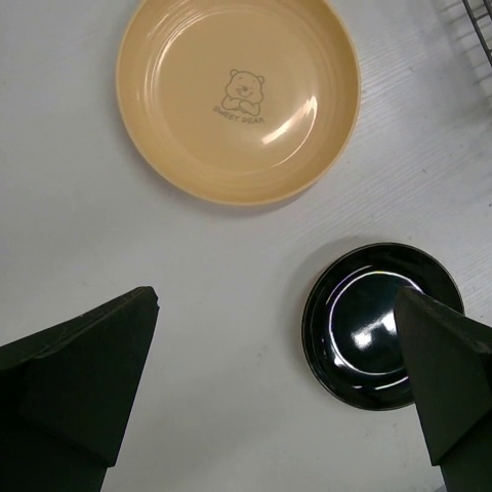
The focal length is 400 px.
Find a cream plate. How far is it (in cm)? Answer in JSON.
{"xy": [238, 91], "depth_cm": 34.7}
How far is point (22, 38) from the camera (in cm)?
32.9
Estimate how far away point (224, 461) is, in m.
0.364
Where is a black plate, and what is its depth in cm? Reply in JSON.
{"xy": [352, 349], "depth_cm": 36.4}
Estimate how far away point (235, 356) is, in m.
0.361
